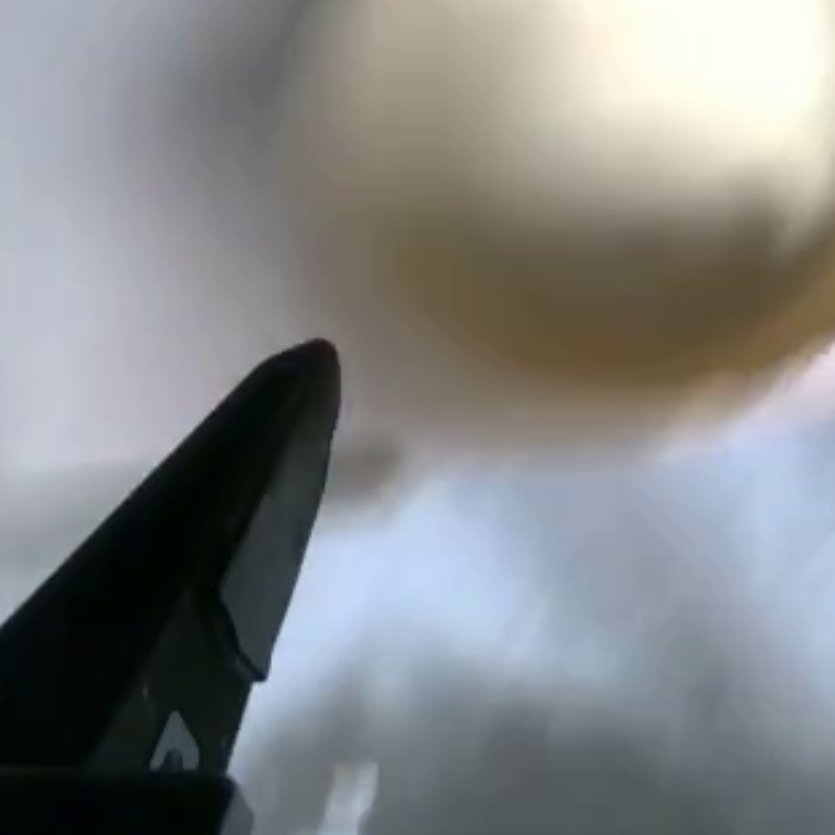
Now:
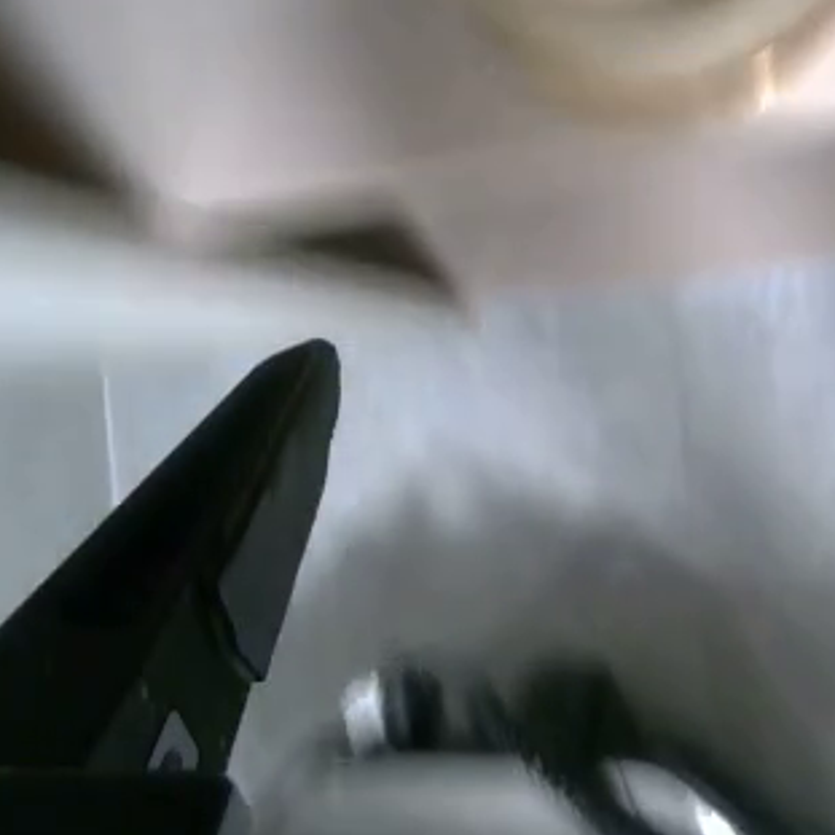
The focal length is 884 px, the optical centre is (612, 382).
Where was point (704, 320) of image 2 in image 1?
[680, 475]
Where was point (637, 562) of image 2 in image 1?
[616, 754]
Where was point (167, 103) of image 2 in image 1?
[0, 345]
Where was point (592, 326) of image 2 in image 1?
[553, 483]
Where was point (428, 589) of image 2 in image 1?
[374, 791]
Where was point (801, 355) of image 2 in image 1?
[790, 513]
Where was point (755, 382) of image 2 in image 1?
[741, 544]
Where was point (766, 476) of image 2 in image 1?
[758, 651]
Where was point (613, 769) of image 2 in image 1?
out of view
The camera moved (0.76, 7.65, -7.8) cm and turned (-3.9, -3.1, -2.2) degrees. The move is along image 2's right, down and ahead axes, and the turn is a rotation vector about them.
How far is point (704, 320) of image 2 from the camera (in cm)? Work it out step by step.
Match in image 1: (680, 475)
Lens distortion: small
With the camera's turn undone = (680, 475) rotated by (3.9, 3.1, 2.2) degrees = (725, 418)
Disparity in y = 418 - 320 = 98 px
Pixels from centre = 418 - 382 = 36 px
Depth = (focal length * move down - pixels from centre * move ahead) / disparity = (884 * 7.65 - 36 * (-7.8)) / 98 = (6762.6 - (-280.8)) / 98 = 7043.4 / 98 = 71.9 cm
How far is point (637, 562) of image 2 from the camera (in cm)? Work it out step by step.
Match in image 1: (616, 754)
Lens distortion: small
With the camera's turn undone = (616, 754) rotated by (3.9, 3.1, 2.2) degrees = (650, 686)
Disparity in y = 686 - 562 = 124 px
Pixels from centre = 686 - 382 = 304 px
Depth = (focal length * move down - pixels from centre * move ahead) / disparity = (884 * 7.65 - 304 * (-7.8)) / 124 = (6762.6 - (-2371.2)) / 124 = 9133.8 / 124 = 73.7 cm
